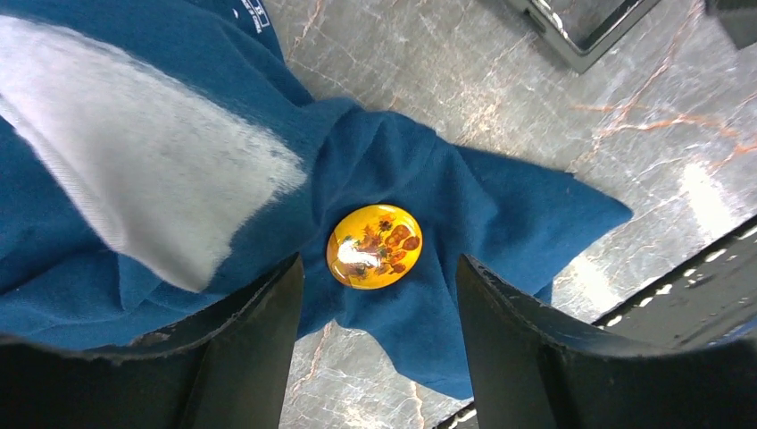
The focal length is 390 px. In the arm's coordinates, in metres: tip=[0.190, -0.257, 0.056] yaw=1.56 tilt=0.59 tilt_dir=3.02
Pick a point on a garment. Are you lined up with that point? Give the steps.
Garment: at (185, 173)
Spot straight below the gripper: (376, 244)
Error right in the picture ≈ -0.045 m
Error up in the picture ≈ 0.047 m
Picture right, in the arm's axes = (cos(yaw), sin(yaw)) = (cos(1.56), sin(1.56)) = (0.011, 1.000)
Picture up, in the arm's axes = (-sin(yaw), cos(yaw)) = (-1.000, 0.011)
Move = error right · picture right + error up · picture up = -0.045 · (0.011, 1.000) + 0.047 · (-1.000, 0.011) = (-0.047, -0.044) m
New position = tip + move = (0.190, -0.257) + (-0.047, -0.044) = (0.143, -0.301) m
Length of the move = √((-0.047)² + (-0.044)²) = 0.064 m
Lined up (within 0.02 m)? 0.064 ≥ 0.02, so no
